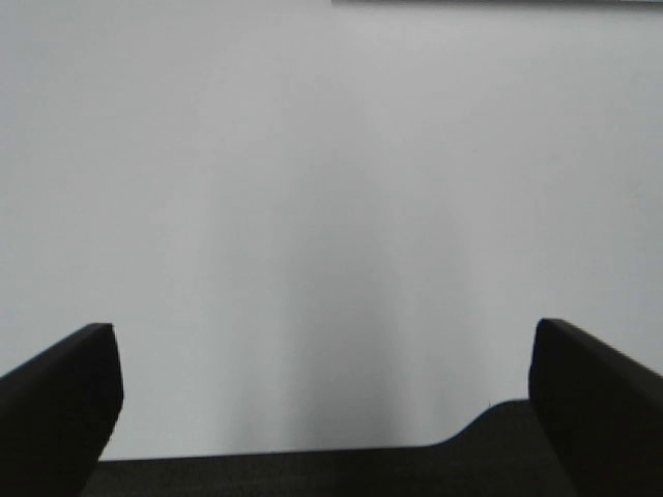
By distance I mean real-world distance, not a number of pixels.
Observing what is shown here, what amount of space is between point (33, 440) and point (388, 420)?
0.260m

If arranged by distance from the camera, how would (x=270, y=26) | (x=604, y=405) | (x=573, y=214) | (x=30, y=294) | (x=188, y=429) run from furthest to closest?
1. (x=270, y=26)
2. (x=573, y=214)
3. (x=30, y=294)
4. (x=188, y=429)
5. (x=604, y=405)

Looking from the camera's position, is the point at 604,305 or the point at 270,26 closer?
the point at 604,305

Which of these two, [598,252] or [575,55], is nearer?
[598,252]

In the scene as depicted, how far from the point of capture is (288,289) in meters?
0.347

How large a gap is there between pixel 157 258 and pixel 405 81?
9.29 inches

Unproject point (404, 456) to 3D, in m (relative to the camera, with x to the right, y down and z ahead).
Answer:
(0.045, 0.138, 0.309)

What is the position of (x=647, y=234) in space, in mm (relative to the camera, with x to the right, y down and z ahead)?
(230, 6, 373)

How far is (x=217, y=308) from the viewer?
0.340m

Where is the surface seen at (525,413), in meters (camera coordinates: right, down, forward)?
(0.122, 0.117, 0.322)

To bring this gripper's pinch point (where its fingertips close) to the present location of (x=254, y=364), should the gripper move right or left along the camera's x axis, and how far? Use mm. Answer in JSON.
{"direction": "left", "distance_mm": 48}

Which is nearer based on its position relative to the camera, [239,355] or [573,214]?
[239,355]

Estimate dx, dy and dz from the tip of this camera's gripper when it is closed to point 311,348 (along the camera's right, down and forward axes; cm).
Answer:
(-1.2, 4.8, 21.1)

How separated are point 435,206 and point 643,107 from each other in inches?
7.79

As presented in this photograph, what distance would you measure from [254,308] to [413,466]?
13.8 cm

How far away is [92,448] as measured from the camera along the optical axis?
0.350 feet

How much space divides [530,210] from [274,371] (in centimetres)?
21.6

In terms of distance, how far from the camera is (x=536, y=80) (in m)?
0.421

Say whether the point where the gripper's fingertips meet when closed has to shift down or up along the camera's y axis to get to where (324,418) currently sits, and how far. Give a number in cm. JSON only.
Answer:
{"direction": "down", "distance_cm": 8.7}

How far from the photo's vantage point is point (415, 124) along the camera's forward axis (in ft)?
1.314

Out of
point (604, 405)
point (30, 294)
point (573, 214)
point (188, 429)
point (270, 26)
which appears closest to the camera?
point (604, 405)

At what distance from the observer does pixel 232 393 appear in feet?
1.047

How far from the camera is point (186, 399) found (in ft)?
1.039

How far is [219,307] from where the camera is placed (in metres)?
0.340

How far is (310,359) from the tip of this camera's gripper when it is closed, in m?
0.216

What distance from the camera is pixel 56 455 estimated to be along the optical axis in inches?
3.70

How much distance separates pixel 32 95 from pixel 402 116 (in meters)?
0.286
